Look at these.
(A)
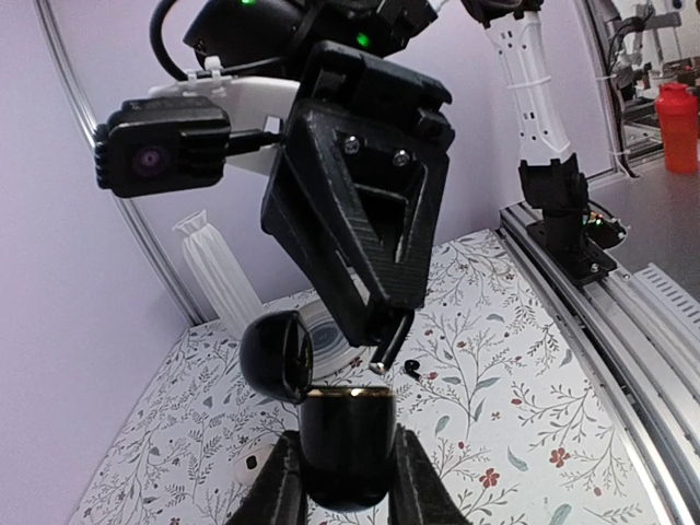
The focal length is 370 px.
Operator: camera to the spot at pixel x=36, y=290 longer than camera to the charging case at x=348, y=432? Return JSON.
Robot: {"result": true}
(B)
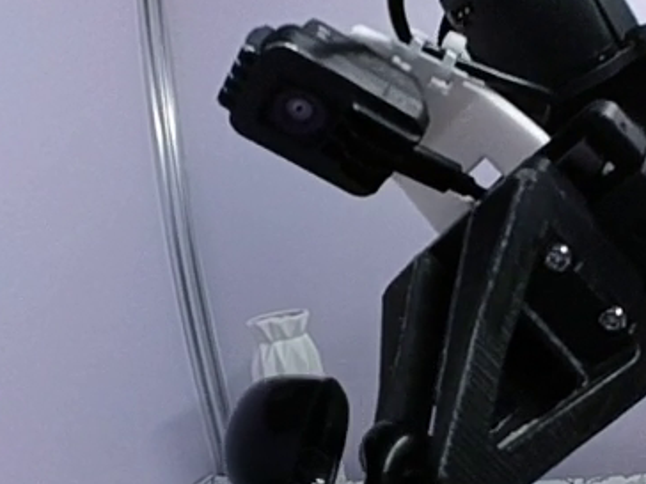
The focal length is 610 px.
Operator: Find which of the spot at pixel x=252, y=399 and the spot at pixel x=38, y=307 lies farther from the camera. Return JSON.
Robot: {"result": "spot at pixel x=38, y=307"}
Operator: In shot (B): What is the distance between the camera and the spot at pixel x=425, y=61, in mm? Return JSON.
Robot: {"result_mm": 169}
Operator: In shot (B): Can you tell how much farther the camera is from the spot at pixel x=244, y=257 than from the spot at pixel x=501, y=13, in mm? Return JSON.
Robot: {"result_mm": 629}
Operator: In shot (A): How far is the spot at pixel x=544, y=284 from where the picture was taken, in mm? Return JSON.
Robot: {"result_mm": 461}
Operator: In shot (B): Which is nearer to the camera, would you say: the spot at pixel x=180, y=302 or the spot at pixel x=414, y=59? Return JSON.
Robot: {"result": "spot at pixel x=414, y=59"}
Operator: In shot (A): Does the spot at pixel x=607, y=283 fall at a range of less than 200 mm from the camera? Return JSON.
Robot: {"result": false}
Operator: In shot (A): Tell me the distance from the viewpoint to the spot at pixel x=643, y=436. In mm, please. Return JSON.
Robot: {"result_mm": 221}
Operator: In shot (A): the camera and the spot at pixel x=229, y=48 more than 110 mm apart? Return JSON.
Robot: {"result": true}
